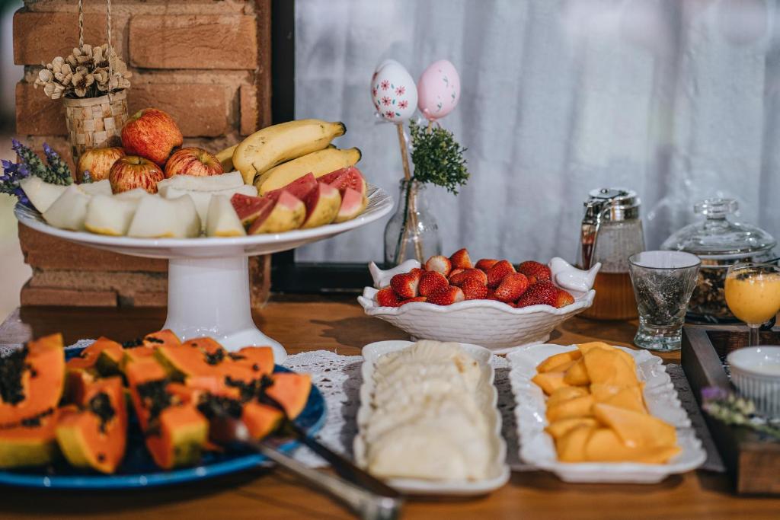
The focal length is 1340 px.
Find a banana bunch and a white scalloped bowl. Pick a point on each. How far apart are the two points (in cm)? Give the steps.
Banana bunch: at (289, 154), depth ≈ 140.6 cm
White scalloped bowl: at (477, 317), depth ≈ 130.5 cm
Gap in the image plane ≈ 25.4 cm
Depth gap = 140.6 − 130.5 = 10.1 cm
Straight-line distance = √(gap in the image plane² + depth gap²) = √(25.4² + 10.1²) = 27.3 cm
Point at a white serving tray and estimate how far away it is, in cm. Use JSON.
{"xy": [599, 472], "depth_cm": 106.5}
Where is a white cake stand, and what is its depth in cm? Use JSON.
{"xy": [214, 270], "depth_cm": 127.9}
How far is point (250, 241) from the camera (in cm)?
118.3
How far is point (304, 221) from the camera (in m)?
1.241
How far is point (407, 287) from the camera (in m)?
1.344
